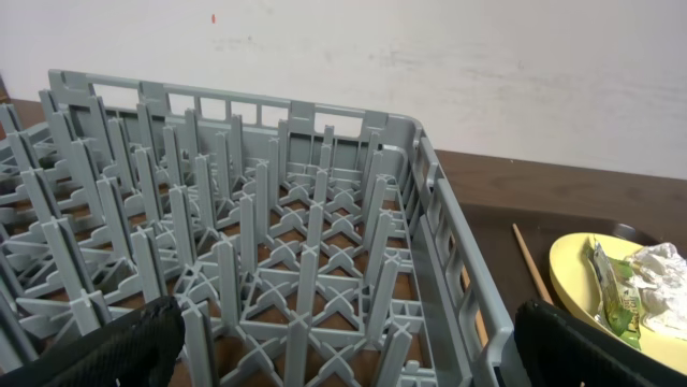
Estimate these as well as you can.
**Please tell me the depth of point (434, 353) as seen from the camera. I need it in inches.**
About 9.9 in from the camera.

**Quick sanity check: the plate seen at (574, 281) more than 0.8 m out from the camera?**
nope

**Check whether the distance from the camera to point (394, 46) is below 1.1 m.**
yep

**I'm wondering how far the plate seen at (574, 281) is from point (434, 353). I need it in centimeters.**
Roughly 20.2 cm in a straight line.

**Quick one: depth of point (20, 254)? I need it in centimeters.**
The depth is 28.5 cm.

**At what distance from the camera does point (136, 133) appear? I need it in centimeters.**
Roughly 44.8 cm from the viewpoint.

